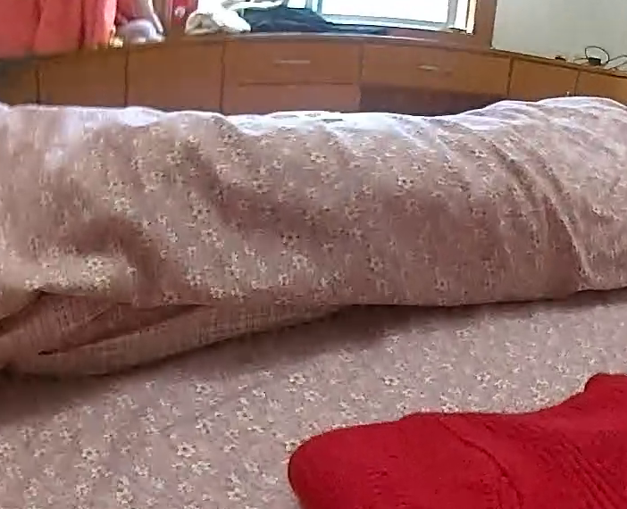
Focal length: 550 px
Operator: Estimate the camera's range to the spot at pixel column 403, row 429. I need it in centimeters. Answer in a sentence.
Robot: The spot at pixel column 403, row 429 is at a depth of 25.2 cm.
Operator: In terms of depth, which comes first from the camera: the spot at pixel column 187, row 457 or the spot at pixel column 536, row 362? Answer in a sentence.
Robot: From the camera's viewpoint, the closer of the spot at pixel column 187, row 457 and the spot at pixel column 536, row 362 is the spot at pixel column 187, row 457.
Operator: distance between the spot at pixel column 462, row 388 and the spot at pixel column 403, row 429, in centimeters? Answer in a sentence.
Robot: Going straight from the spot at pixel column 462, row 388 to the spot at pixel column 403, row 429 covers 16.0 cm.
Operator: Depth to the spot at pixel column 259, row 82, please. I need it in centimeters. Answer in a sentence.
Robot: The camera is separated from the spot at pixel column 259, row 82 by 210.1 cm.
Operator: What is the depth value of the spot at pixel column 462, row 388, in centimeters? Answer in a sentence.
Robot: The spot at pixel column 462, row 388 lies at roughly 39.6 cm from the camera.
